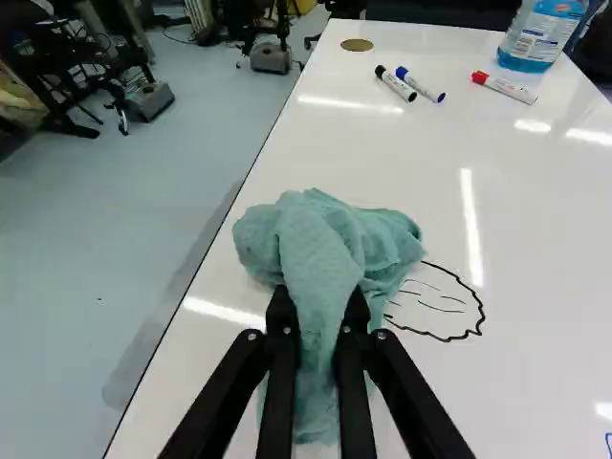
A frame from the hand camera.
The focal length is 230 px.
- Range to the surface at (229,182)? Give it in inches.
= 54
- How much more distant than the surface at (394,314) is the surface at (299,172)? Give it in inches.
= 4
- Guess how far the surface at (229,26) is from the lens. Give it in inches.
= 100
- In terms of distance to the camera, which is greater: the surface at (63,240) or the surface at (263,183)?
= surface at (63,240)
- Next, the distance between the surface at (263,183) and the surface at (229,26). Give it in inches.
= 132
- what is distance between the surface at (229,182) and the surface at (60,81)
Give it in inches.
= 73
